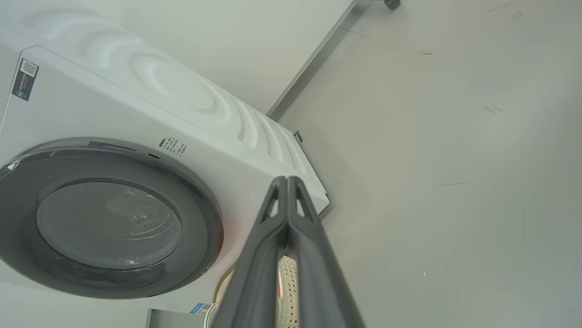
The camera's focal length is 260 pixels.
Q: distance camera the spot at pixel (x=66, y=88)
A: 396 mm
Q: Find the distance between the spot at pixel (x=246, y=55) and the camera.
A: 1022 mm
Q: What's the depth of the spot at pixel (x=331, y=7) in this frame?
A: 1017 mm
